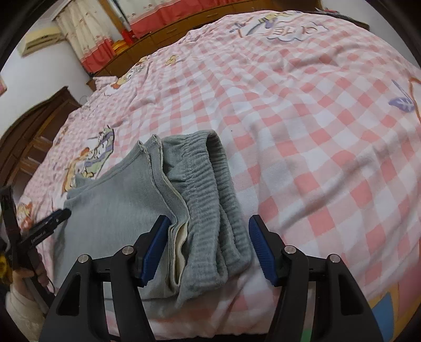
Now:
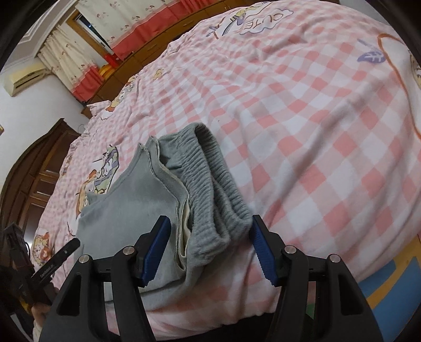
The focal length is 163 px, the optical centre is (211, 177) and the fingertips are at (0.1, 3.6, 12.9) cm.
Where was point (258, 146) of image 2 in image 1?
[273, 175]
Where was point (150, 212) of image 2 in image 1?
[142, 221]
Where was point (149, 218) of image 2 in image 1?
[141, 227]
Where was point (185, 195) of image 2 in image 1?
[185, 217]
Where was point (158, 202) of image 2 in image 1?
[153, 213]
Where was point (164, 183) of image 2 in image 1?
[164, 197]
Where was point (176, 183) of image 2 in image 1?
[179, 202]
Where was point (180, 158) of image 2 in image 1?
[185, 171]
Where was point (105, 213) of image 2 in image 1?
[92, 203]
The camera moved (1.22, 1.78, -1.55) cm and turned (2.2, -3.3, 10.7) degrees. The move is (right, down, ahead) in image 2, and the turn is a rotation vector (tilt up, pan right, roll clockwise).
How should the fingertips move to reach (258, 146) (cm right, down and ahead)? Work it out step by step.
Same point in image 1: (273, 175)
Lens distortion: small
With the camera's turn undone = (273, 175) rotated by (-2.2, 3.3, -10.7) degrees = (283, 169)
Shift in x = 283 - 258 = 25 px
Pixels from centre = 283 - 211 = 72 px
Depth = (focal length × move right - pixels from centre × move ahead) / shift = (163 × 1.22 - 72 × (-1.55)) / 25 = (198.86 - (-111.6)) / 25 = 310.46 / 25 = 12.4 cm
Right of the camera ≈ 3.8 cm
Down from the camera ≈ -2.4 cm
Offset = (right, down, depth) - fingertips = (3.8, -2.4, 12.4) - (0.1, 3.6, 12.9) = (3.7, -6.0, -0.5) cm
Would the fingertips close on that exact spot? no
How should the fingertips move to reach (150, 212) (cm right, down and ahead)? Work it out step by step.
Same point in image 1: (142, 221)
Lens distortion: too large to triangulate
Estimated depth ≈ 14.3 cm
Right of the camera ≈ -5.8 cm
Down from the camera ≈ 3.3 cm
Offset = (right, down, depth) - fingertips = (-5.8, 3.3, 14.3) - (0.1, 3.6, 12.9) = (-5.9, -0.3, 1.4) cm
Would the fingertips close on that exact spot? no
